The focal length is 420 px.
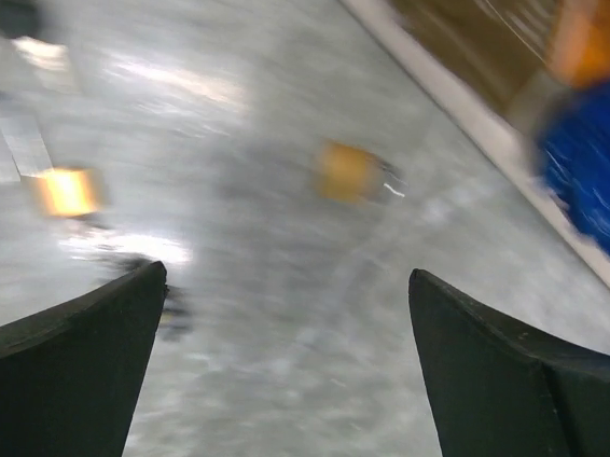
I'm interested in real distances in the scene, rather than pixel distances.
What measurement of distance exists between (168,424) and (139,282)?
0.228m

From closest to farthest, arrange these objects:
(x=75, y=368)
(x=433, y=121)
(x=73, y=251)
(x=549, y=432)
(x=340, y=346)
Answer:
1. (x=549, y=432)
2. (x=75, y=368)
3. (x=73, y=251)
4. (x=433, y=121)
5. (x=340, y=346)

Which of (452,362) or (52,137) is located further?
(52,137)

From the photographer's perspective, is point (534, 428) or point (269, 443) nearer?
point (534, 428)

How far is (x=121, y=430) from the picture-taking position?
0.115 metres

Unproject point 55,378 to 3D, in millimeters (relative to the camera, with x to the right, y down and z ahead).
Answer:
(-50, 30, 84)

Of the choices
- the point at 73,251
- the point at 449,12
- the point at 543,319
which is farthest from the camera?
the point at 543,319

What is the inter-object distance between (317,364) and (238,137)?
0.578 feet

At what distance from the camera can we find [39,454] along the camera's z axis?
8.0 centimetres

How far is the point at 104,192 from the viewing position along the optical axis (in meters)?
0.264

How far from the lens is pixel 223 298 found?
0.294 m

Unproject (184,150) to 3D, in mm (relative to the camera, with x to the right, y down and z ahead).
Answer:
(-76, -50, 268)

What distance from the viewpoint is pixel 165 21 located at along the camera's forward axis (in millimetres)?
250

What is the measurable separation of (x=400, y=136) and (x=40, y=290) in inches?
10.24

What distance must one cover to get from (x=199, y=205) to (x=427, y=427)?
25.9cm

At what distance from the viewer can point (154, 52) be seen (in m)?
0.252

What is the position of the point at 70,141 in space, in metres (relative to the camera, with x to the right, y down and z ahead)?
(-0.143, -0.053, 0.255)

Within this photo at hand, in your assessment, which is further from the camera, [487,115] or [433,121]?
[433,121]

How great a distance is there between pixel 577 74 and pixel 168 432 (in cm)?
36.7

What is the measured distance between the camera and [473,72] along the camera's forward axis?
25.4 cm

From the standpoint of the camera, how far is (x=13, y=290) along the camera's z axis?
0.877 ft

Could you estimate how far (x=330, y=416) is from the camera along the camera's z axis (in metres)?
0.331

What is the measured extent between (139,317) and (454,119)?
0.823 feet
